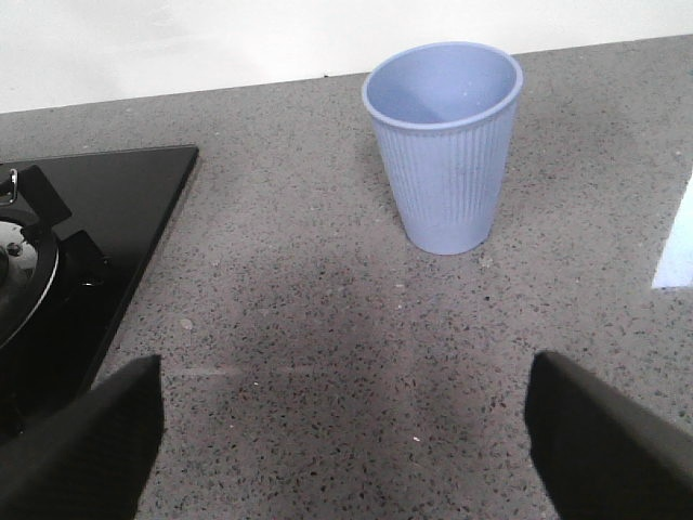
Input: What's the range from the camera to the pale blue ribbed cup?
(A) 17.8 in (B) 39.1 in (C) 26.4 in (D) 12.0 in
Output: D
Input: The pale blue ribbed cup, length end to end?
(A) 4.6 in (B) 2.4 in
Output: A
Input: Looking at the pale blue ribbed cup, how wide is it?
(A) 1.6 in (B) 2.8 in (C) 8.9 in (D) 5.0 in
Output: B
